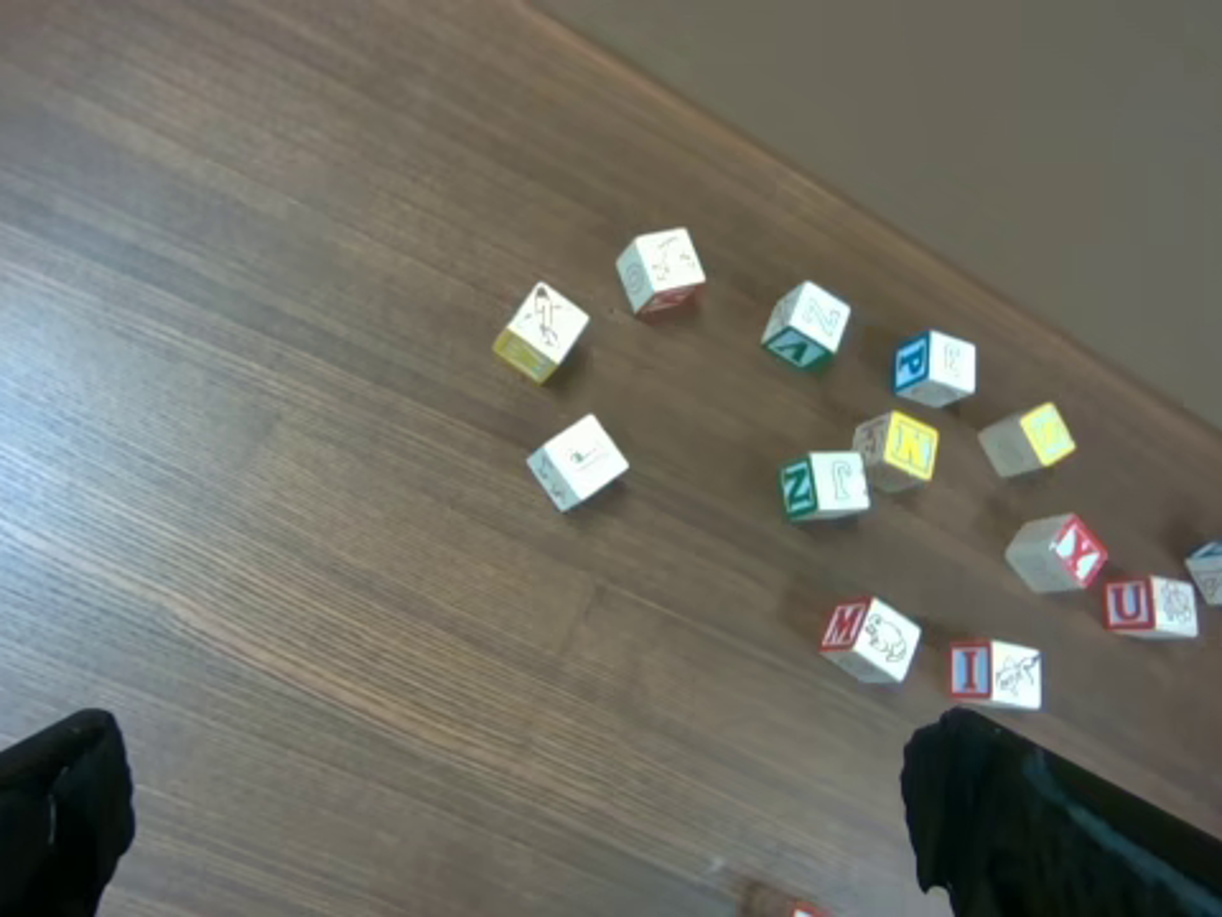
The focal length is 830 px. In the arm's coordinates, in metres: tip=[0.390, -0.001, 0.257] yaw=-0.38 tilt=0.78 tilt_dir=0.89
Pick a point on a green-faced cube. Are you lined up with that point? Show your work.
Green-faced cube: pixel (823, 480)
Going straight down, the gripper lands at: (348, 714)
Offset right in the picture ≈ 0.218 m
Offset up in the picture ≈ 0.111 m
Picture right, in the arm's axes = (cos(yaw), sin(yaw)) = (cos(-0.38), sin(-0.38)) = (0.929, -0.371)
Picture up, in the arm's axes = (-sin(yaw), cos(yaw)) = (0.371, 0.929)
Move = offset right * picture right + offset up * picture up = 0.218 * (0.929, -0.371) + 0.111 * (0.371, 0.929) = (0.244, 0.022) m
New position = tip + move = (0.390, -0.001) + (0.244, 0.022) = (0.634, 0.021) m
Length of the move = sqrt(0.244^2 + 0.022^2) = 0.245 m
Lined up (within 0.02 m)? 0.245 >= 0.02, so no
